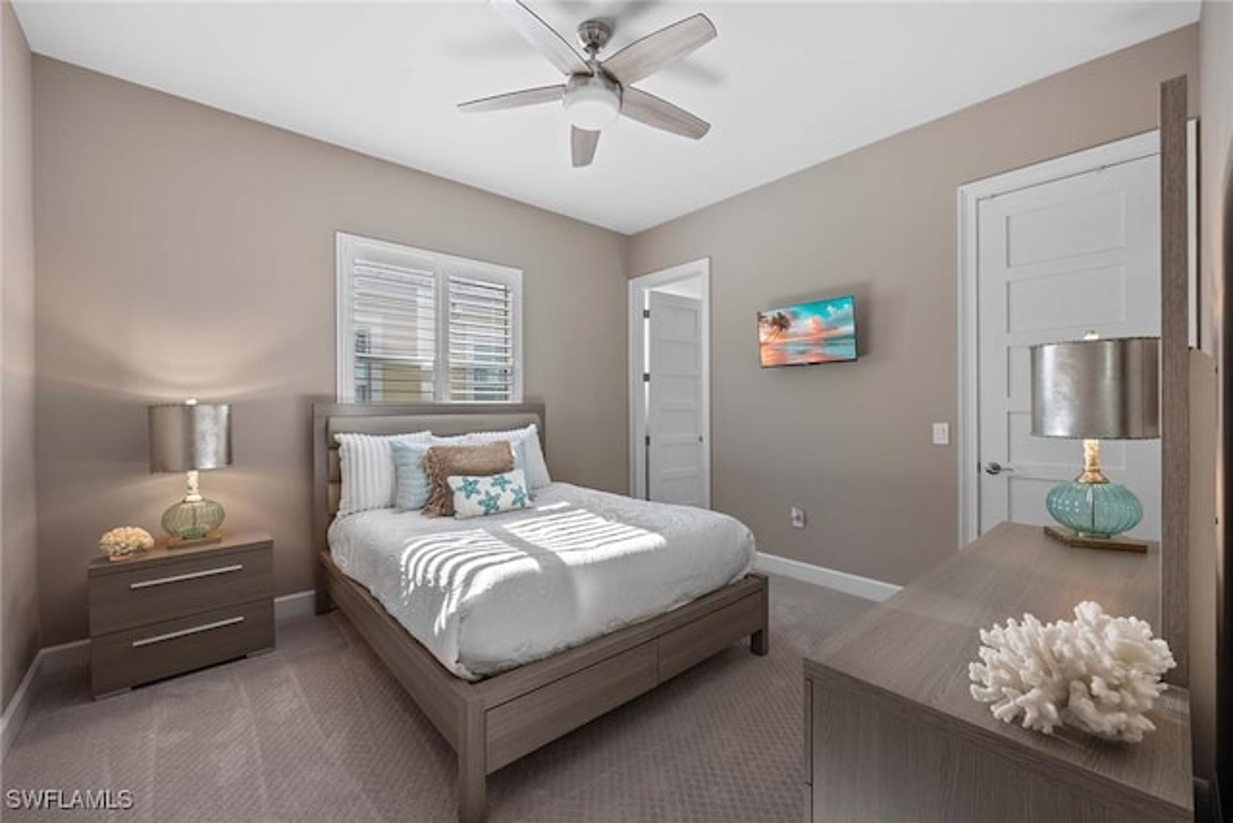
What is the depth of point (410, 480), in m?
3.06
